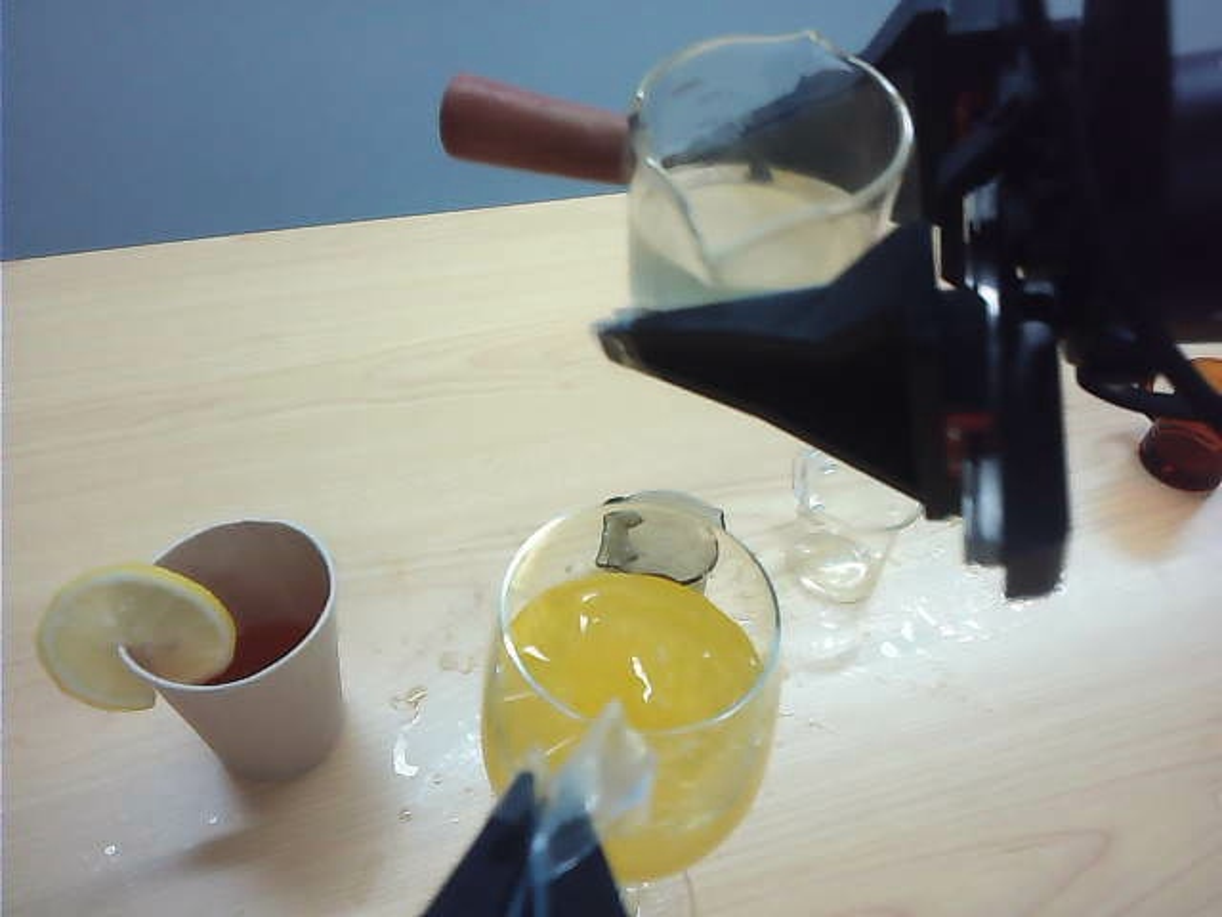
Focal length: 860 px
(1) Length of the reddish-brown stub handle seen at 493,123? Round it. Don't use digits.
Solution: four centimetres
(2) narrower than 3 centimetres, the reddish-brown stub handle seen at 493,123? Yes or no?
Solution: yes
